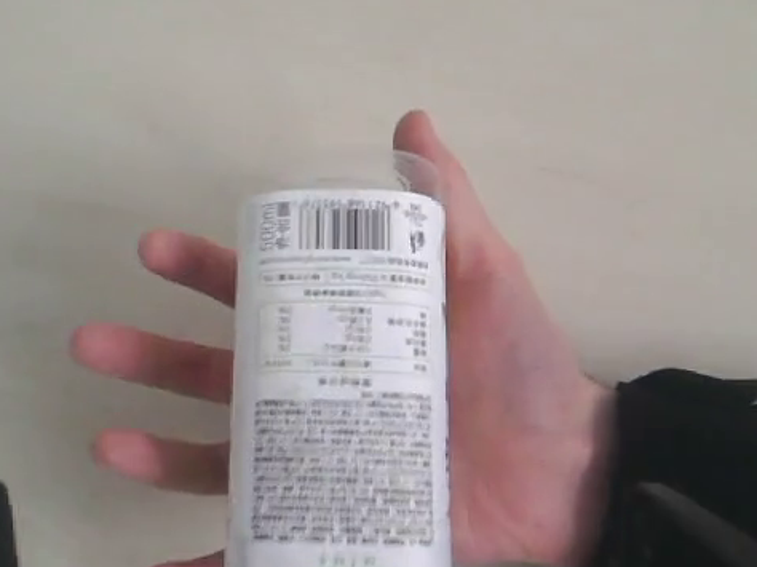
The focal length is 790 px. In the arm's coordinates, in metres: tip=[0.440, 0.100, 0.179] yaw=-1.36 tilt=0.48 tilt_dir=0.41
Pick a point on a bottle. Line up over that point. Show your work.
Bottle: at (345, 417)
Spot straight below the gripper: (326, 500)
Error right in the image ≈ 0.004 m
Error up in the image ≈ 0.017 m
Image right, in the arm's axes = (cos(yaw), sin(yaw)) = (cos(-1.36), sin(-1.36)) = (0.209, -0.978)
Image up, in the arm's axes = (-sin(yaw), cos(yaw)) = (0.978, 0.209)
Move = error right × image right + error up × image up = 0.004 × (0.209, -0.978) + 0.017 × (0.978, 0.209) = (0.017, 0.000) m
New position = tip + move = (0.440, 0.100) + (0.017, 0.000) = (0.457, 0.100) m
Distance to move = √(0.017² + 0.000²) = 0.017 m
Lined up before moving (within 0.02 m)? 0.017 < 0.02, so yes
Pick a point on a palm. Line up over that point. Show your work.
Palm: at (516, 433)
Spot straight below the gripper: (326, 500)
Error right in the image ≈ 0.049 m
Error up in the image ≈ 0.012 m
Image right, in the arm's axes = (cos(yaw), sin(yaw)) = (cos(-1.36), sin(-1.36)) = (0.209, -0.978)
Image up, in the arm's axes = (-sin(yaw), cos(yaw)) = (0.978, 0.209)
Move = error right × image right + error up × image up = 0.049 × (0.209, -0.978) + 0.012 × (0.978, 0.209) = (0.022, -0.045) m
New position = tip + move = (0.440, 0.100) + (0.022, -0.045) = (0.462, 0.055) m
Distance to move = √(0.022² + (-0.045)²) = 0.050 m
Lined up before moving (within 0.02 m)? 0.050 ≥ 0.02, so no
